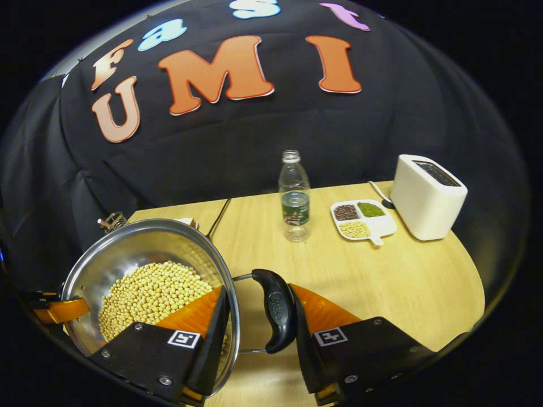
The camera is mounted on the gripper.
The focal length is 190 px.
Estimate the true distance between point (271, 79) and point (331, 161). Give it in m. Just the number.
0.403

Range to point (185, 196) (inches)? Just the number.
27.4

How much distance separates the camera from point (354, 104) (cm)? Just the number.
50.7

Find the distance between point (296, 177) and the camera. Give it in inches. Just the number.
11.1

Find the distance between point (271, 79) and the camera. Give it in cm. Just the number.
44.5

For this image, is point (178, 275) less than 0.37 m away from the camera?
yes

